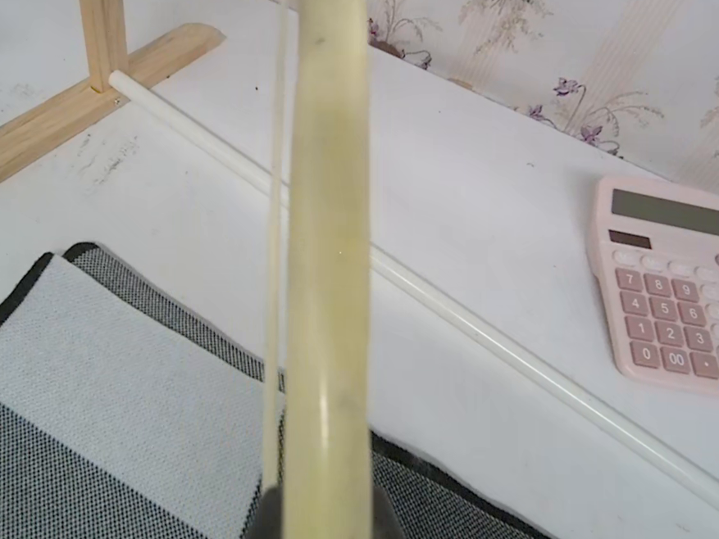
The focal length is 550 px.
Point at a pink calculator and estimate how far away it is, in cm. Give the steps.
Position in the image: (688, 333)
Edges: (652, 178), (703, 391)
Span in pixels = √((703 - 652)² + (391 - 178)²) = 219 px
Physical span ≈ 14.8 cm
Distance = focal length × physical span / span in pixels = 550 × 14.8 / 219 = 37.2 cm
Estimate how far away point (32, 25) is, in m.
0.474
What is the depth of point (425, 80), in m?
0.531
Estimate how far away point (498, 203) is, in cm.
44.6
